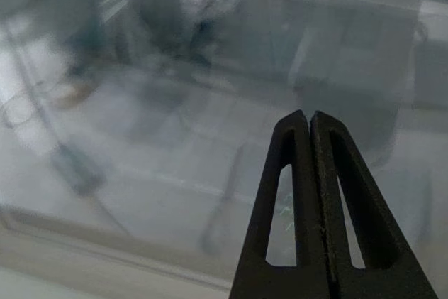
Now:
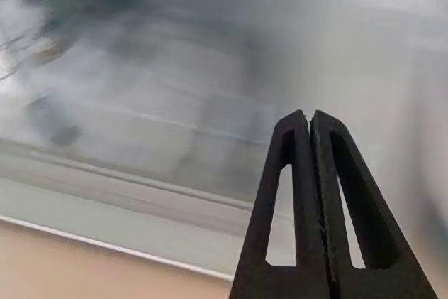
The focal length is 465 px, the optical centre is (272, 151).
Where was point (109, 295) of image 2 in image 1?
out of view
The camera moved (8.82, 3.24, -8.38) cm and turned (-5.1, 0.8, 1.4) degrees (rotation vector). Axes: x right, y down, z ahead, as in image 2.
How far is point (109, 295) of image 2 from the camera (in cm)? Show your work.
Same point in image 1: out of view, so can't triangulate
Depth ≈ 36.4 cm
